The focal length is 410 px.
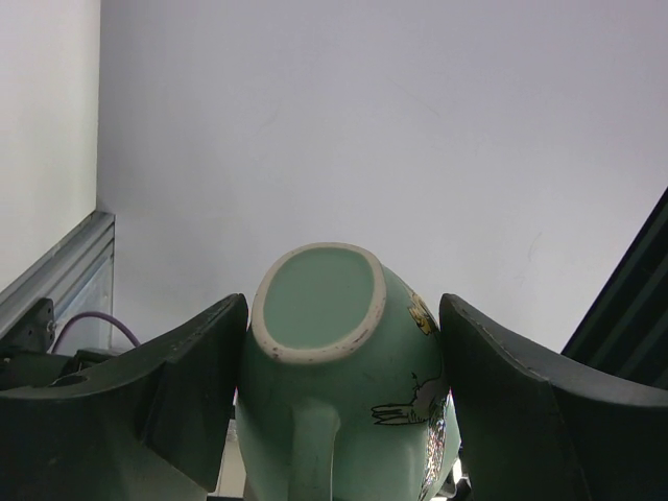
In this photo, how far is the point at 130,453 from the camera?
6.9 cm

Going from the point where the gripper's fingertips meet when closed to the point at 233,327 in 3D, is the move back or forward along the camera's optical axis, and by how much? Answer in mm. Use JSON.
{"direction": "back", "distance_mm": 18}

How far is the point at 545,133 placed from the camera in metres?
0.65

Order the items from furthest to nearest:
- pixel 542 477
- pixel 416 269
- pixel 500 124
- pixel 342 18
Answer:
pixel 416 269 > pixel 500 124 > pixel 342 18 > pixel 542 477

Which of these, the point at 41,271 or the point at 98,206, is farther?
the point at 98,206

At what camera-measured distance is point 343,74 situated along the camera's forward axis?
58.6 cm

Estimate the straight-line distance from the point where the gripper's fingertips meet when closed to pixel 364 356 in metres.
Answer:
0.04

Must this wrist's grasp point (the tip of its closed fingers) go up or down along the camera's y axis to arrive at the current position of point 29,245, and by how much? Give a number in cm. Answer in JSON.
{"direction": "up", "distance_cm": 2.5}

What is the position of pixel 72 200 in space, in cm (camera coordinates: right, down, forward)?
(-33.0, -6.2, 49.9)

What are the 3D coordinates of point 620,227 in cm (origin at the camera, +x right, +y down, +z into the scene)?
(52.0, -4.5, 74.7)

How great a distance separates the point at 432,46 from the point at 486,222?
30.8 cm

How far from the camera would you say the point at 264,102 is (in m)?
0.59

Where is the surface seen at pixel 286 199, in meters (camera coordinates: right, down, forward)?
(-0.087, -0.084, 0.670)

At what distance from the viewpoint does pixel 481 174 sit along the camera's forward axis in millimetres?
676

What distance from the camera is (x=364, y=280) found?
4.99 inches

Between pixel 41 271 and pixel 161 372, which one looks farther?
pixel 41 271

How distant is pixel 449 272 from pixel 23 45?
2.194 feet

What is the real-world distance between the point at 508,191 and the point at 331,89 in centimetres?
34.5

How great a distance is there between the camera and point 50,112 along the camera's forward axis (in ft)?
1.34

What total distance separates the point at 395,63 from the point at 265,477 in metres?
0.58

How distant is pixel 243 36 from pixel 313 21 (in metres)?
0.10

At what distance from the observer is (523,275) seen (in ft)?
2.56

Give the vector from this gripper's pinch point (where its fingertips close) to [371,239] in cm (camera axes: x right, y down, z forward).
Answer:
(5.5, -4.0, 56.8)

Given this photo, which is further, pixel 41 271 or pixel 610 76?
pixel 610 76

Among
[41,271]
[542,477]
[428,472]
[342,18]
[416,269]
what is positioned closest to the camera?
[542,477]

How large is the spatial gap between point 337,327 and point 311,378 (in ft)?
0.05

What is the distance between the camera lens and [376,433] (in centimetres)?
11.3
